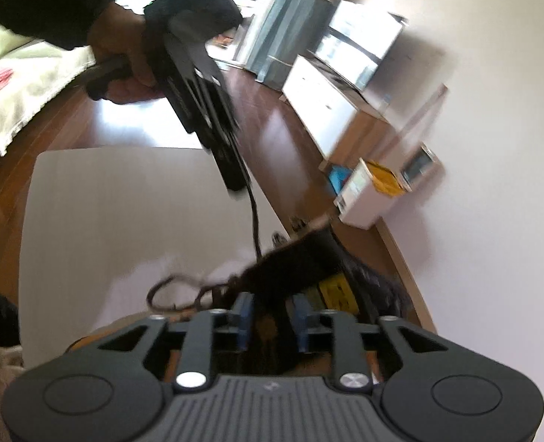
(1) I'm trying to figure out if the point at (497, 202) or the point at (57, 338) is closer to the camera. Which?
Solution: the point at (57, 338)
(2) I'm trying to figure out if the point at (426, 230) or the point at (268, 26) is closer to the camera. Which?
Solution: the point at (426, 230)
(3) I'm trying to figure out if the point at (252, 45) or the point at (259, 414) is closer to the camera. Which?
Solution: the point at (259, 414)
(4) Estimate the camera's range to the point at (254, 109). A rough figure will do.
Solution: around 241 cm
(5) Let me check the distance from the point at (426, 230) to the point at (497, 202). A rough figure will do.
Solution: around 48 cm
